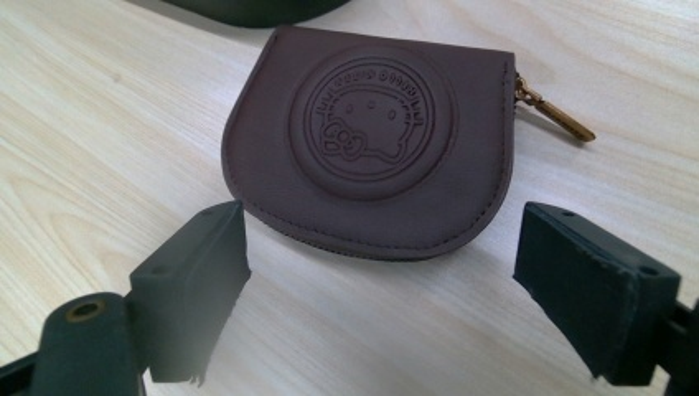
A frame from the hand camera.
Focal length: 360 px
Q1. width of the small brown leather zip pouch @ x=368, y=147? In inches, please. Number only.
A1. 4.2

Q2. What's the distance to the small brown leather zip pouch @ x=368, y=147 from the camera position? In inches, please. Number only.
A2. 5.1

